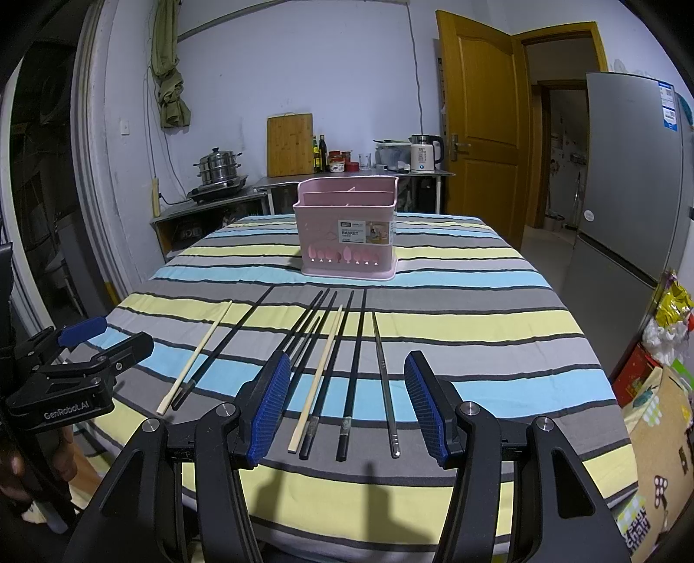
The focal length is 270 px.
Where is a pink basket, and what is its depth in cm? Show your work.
Pixel: (345, 225)
Edge pixels: (297, 227), (395, 228)
Span in pixels = sqrt((395 - 297)**2 + (228 - 227)**2) = 98 px
Physical span ~ 14.2 cm
Distance from the camera = focal length * physical span / span in pixels = 270 * 14.2 / 98 = 39.1 cm
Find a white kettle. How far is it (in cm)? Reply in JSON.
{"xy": [423, 161], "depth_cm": 137.1}
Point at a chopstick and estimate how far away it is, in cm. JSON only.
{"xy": [297, 435], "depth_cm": 18.4}
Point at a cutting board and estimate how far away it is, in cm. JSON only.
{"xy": [290, 134], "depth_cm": 152.2}
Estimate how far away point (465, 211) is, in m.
1.664
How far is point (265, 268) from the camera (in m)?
0.434
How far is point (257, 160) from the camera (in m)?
1.611
